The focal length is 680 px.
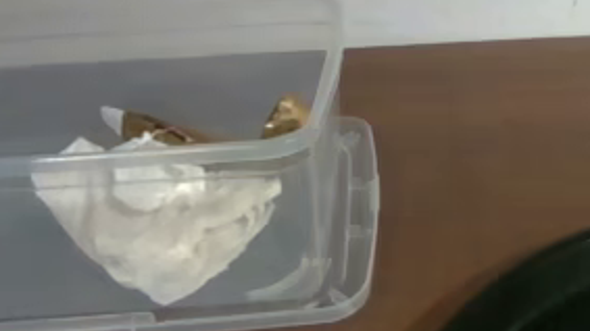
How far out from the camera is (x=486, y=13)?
22.99 inches

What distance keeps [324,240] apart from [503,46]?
1.040 feet

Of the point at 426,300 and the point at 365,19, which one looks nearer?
the point at 426,300

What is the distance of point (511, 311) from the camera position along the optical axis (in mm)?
307

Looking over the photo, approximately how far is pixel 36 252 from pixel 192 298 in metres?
0.074

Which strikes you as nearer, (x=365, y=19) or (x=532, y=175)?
(x=532, y=175)

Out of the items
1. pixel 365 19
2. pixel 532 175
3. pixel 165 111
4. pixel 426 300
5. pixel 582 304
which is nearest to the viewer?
pixel 582 304

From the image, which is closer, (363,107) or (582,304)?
(582,304)

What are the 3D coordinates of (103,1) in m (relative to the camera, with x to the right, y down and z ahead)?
(-0.166, -0.148, 0.641)

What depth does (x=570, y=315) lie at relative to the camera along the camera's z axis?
1.012 ft

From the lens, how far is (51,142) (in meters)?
0.519

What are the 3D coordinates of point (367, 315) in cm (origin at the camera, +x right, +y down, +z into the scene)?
(3.7, 7.4, 33.8)

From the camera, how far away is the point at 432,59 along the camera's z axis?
0.580 m

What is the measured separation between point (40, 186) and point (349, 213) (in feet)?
0.547

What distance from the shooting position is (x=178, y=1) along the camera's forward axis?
62.9cm

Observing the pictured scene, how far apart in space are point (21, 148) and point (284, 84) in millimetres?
194

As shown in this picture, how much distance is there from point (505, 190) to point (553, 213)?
0.116 ft

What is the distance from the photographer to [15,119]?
51.4 cm

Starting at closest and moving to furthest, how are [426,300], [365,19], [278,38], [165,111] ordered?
1. [426,300]
2. [278,38]
3. [165,111]
4. [365,19]

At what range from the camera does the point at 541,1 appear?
569 millimetres

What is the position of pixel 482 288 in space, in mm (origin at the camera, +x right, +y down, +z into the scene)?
(96, 63, 339)

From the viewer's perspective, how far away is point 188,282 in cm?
36.1

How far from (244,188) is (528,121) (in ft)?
0.816
